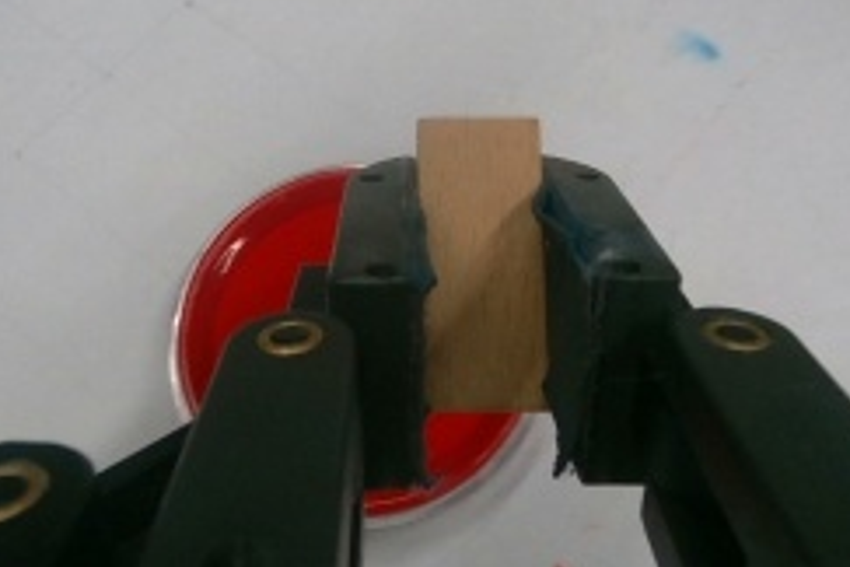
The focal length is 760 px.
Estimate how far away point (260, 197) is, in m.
0.17
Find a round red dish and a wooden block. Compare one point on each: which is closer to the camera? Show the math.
Round red dish: pixel (278, 239), depth ~ 16.6 cm
Wooden block: pixel (477, 152), depth ~ 10.1 cm
Compare the depths: 10.1 < 16.6
Closer: wooden block
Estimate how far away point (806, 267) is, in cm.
18.2
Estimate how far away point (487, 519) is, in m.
0.16
